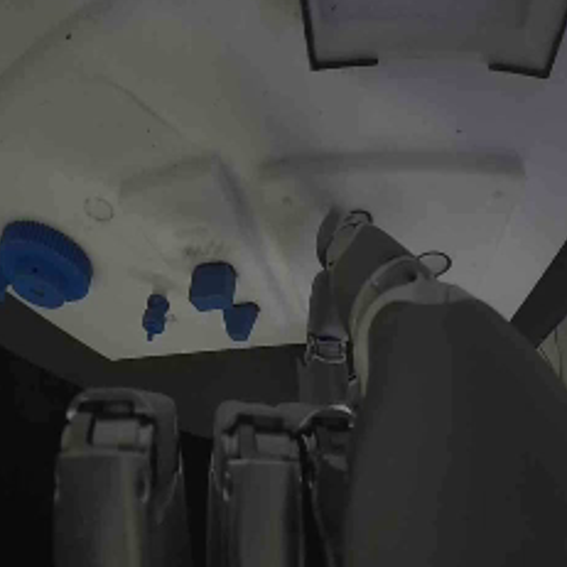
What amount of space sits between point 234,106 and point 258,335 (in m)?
0.163

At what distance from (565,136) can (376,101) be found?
0.260 ft

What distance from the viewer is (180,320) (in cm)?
25.0

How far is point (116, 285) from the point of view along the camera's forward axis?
21.6 cm

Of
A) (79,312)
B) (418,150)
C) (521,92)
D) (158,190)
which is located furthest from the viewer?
(79,312)

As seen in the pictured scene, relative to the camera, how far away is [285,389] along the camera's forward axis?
1.270 feet

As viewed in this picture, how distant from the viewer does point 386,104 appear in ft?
0.363

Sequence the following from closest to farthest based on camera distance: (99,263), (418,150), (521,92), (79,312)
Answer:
(521,92)
(418,150)
(99,263)
(79,312)

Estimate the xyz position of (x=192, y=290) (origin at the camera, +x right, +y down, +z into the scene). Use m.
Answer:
(-0.048, 0.002, 0.176)

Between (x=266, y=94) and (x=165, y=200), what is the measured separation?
0.203 feet

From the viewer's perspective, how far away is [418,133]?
11.7 centimetres

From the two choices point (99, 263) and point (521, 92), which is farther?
point (99, 263)

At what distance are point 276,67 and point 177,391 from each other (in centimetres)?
37.5

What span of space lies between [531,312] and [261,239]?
0.215m

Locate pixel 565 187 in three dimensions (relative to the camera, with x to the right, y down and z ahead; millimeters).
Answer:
(128, -44, 117)

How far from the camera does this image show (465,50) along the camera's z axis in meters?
0.074

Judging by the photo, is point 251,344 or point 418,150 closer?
point 418,150

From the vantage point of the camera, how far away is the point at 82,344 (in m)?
0.301

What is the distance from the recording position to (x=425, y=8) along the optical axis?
70 millimetres

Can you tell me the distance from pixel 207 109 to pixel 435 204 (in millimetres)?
98

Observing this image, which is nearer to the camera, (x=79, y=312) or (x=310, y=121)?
(x=310, y=121)

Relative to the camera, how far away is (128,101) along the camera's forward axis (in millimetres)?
117

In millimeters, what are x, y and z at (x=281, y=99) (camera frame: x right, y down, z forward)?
(-3, -53, 115)
